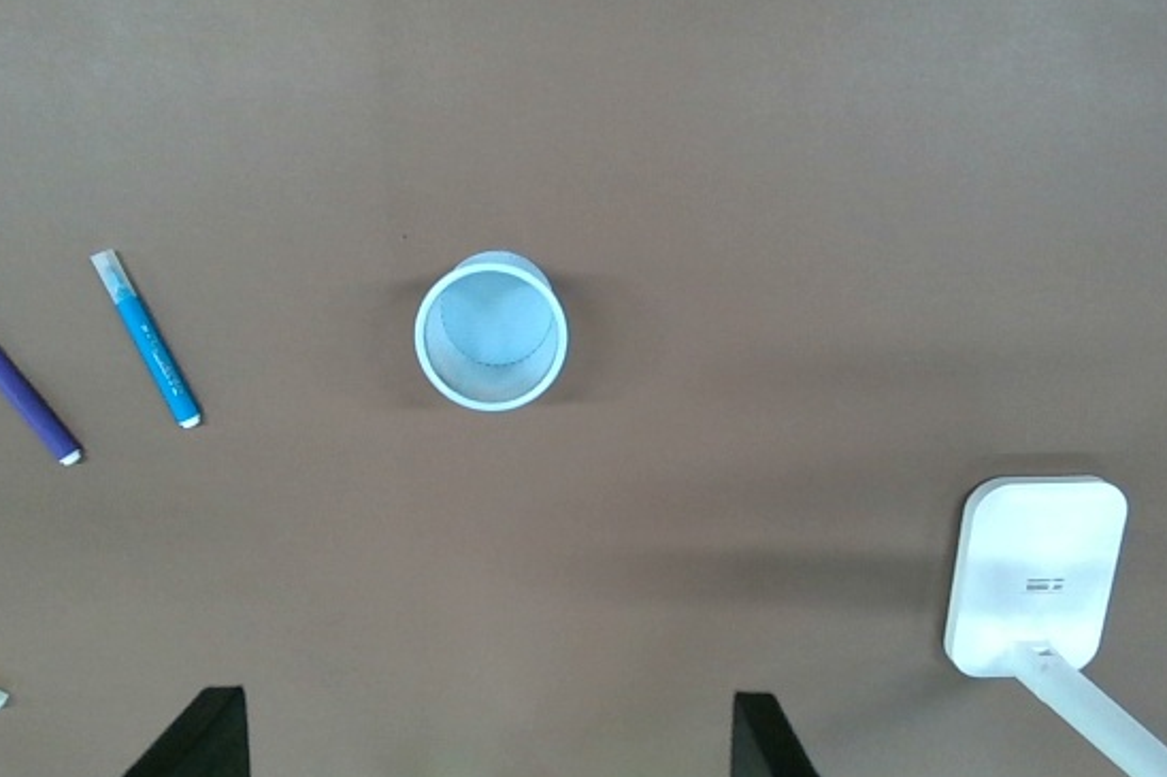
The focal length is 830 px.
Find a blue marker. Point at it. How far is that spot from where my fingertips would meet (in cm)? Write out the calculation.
Where the fingertips would meet: at (500, 712), depth: about 16.4 cm
Blue marker: at (148, 339), depth: about 57.4 cm
Forward = object depth - fingertip depth = 57.4 - 16.4 = 41.0 cm
Right of the fingertips: about -27.4 cm
Down from the fingertips: about -11.1 cm
Distance = sqrt(forward^2 + right^2 + down^2) = sqrt(41.0^2 + (-27.4)^2 + (-11.1)^2) = 50.5 cm
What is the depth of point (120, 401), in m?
0.59
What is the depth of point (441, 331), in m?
0.56
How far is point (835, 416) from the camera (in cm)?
61.0
